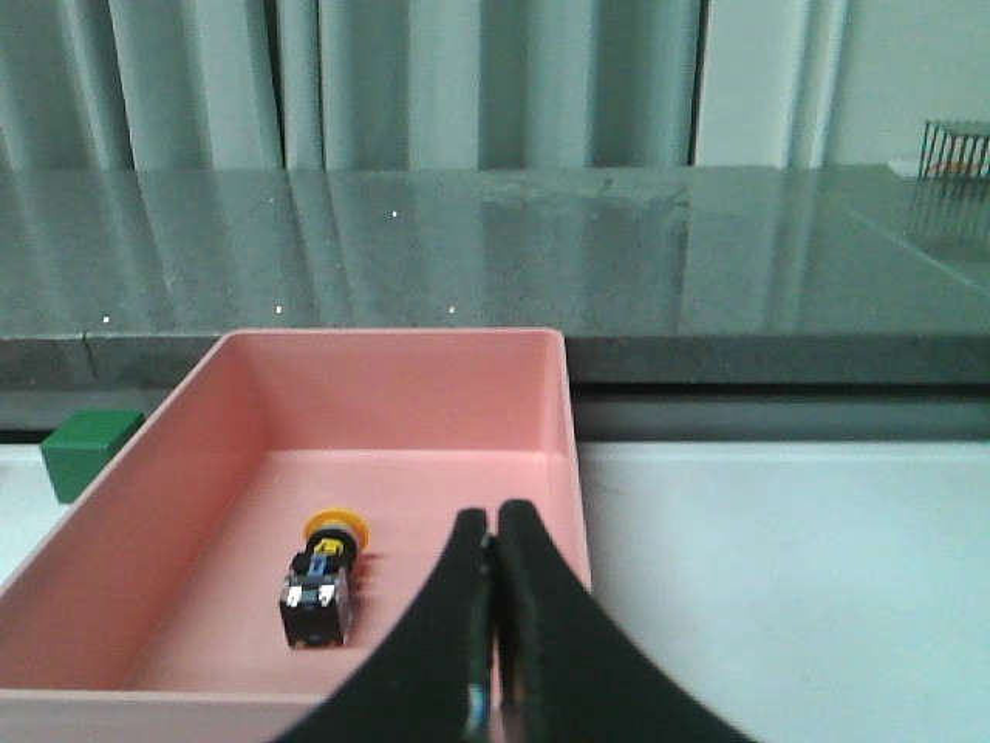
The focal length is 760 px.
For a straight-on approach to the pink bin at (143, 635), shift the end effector 7.4 in to the left and 8.3 in down.
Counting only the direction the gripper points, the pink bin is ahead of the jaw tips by 9.0 in.
